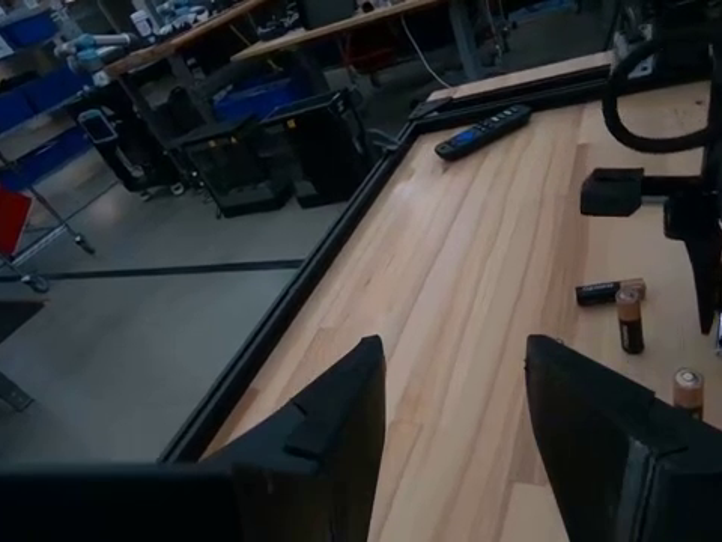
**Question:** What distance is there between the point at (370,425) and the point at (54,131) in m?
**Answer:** roughly 6.55 m

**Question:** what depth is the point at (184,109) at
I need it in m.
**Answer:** roughly 3.69 m

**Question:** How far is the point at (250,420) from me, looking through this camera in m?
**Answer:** roughly 0.41 m

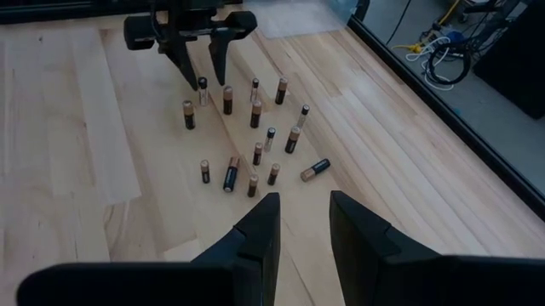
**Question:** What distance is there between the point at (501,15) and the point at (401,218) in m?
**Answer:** roughly 2.74 m

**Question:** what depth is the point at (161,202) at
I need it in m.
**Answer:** roughly 0.34 m

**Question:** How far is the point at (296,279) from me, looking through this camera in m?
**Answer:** roughly 0.31 m

